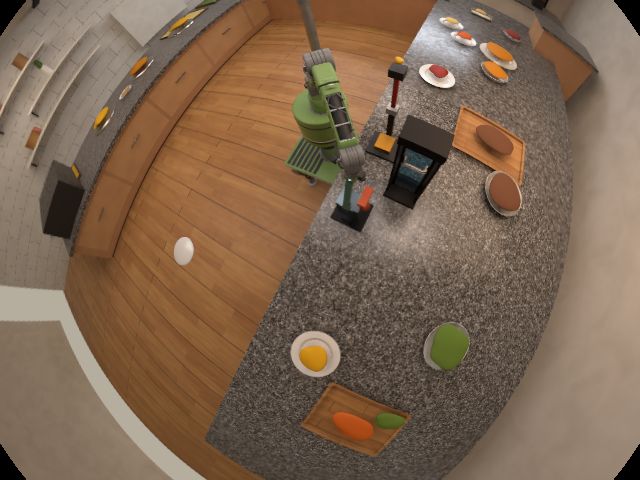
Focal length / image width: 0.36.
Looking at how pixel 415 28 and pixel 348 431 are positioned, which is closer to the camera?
pixel 348 431

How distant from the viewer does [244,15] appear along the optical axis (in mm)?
2563

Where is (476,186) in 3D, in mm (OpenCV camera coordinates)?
(967, -331, 1157)

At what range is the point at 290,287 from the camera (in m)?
1.259

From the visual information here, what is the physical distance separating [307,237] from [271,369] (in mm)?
825

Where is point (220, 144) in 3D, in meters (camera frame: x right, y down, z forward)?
(-1.321, -1.268, 2.657)

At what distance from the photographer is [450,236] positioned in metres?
1.147

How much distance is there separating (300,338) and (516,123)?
220.1 centimetres

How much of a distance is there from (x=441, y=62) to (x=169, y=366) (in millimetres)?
4569

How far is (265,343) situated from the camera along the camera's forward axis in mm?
1230

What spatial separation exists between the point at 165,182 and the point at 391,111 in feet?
10.409

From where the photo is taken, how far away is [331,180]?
1748mm

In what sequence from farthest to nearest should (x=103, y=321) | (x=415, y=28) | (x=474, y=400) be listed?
(x=103, y=321) > (x=415, y=28) > (x=474, y=400)

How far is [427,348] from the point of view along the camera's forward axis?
105.6cm

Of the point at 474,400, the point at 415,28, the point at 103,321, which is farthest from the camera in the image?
the point at 103,321

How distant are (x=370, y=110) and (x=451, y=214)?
1.839 meters

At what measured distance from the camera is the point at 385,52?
2.501m

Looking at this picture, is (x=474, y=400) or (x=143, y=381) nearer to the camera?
(x=474, y=400)

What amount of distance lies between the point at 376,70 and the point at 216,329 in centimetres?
385.4

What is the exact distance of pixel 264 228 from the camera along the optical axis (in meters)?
2.340

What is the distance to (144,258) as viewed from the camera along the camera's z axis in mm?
2621

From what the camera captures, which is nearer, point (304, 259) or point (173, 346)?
point (304, 259)

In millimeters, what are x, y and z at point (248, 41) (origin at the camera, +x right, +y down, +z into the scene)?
(-1382, -3836, 3084)
